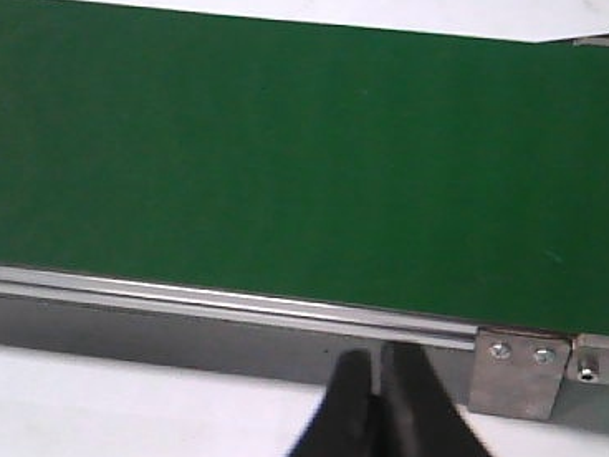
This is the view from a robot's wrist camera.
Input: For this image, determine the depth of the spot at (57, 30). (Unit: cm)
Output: 38.8 cm
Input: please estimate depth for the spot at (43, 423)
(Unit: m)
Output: 0.353 m
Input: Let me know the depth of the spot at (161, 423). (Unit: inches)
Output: 13.7 in
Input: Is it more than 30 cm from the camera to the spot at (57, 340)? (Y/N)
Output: Y
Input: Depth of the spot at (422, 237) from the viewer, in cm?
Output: 30.7 cm
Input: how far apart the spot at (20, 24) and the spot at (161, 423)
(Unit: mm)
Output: 195 mm
